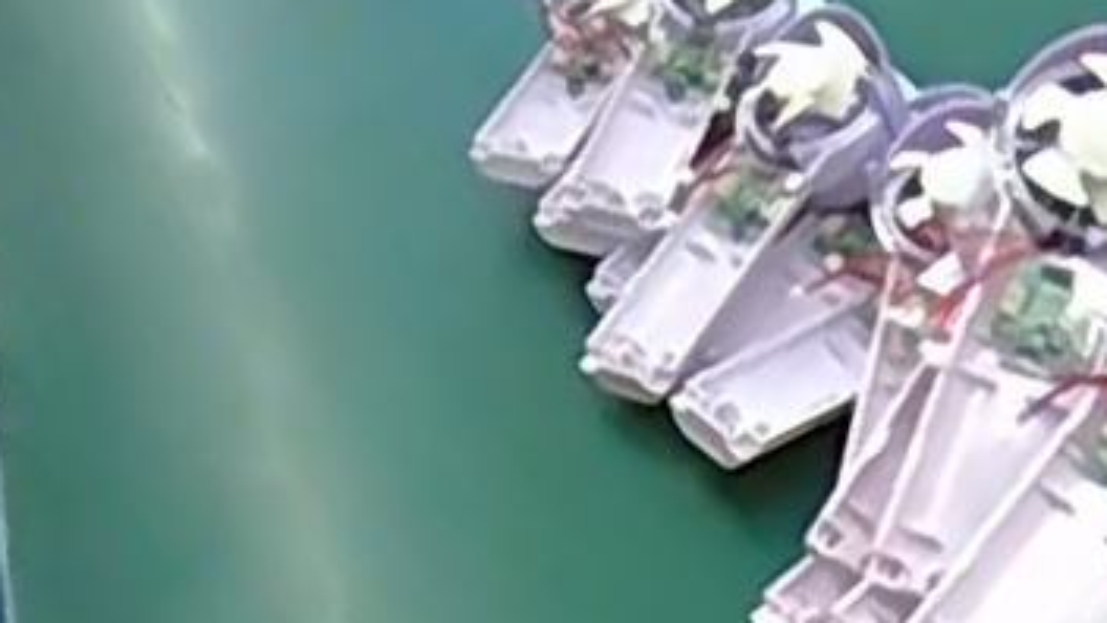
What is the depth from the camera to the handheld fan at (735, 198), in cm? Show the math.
Edge pixels: (858, 15), (638, 403)
True size parallel to the image plane ≈ 16.8 cm
Apparent size = √((858 − 638)² + (403 − 15)²) = 446 px
Focal length ≈ 1880 px
Distance = focal length × true size / apparent size = 1880 × 16.8 / 446 = 70.8 cm
